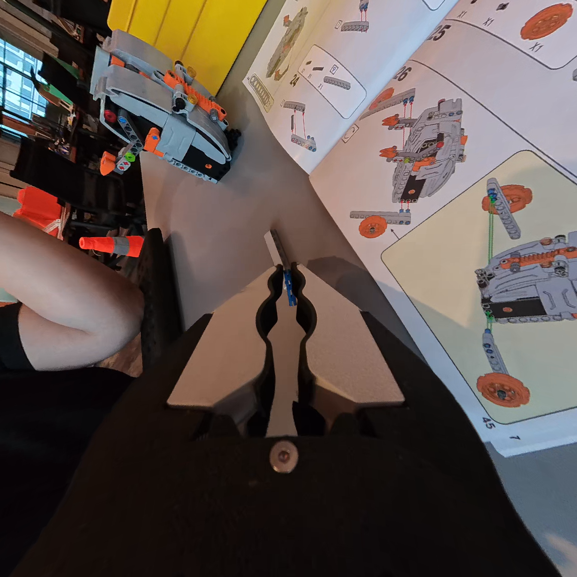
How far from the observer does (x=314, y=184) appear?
16.9 centimetres

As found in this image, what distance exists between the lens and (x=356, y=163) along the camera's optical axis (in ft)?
0.485

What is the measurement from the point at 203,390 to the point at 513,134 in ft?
0.508

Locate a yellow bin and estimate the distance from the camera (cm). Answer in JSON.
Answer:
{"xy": [187, 28], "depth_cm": 24.8}

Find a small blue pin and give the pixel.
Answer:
(290, 290)

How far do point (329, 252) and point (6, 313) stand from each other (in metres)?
0.371

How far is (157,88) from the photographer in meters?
0.196

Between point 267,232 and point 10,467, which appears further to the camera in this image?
point 10,467

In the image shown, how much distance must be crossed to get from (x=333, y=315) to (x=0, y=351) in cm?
37.8

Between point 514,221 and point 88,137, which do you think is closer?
point 514,221

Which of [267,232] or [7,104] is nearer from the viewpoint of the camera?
[267,232]

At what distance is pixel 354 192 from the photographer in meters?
0.146

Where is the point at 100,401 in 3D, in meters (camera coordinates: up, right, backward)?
(-0.146, -0.243, -0.313)

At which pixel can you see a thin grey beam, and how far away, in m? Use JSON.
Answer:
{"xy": [279, 246], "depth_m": 0.193}

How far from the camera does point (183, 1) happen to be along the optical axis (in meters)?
0.231

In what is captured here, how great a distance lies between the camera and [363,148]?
5.74 inches

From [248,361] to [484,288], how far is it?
0.341 ft

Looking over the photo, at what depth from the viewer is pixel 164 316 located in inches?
11.70

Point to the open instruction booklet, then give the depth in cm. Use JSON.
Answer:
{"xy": [437, 150], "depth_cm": 12.0}

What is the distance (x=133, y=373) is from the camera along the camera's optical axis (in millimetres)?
2302

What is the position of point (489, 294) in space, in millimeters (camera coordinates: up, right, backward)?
(-3, 86, -104)
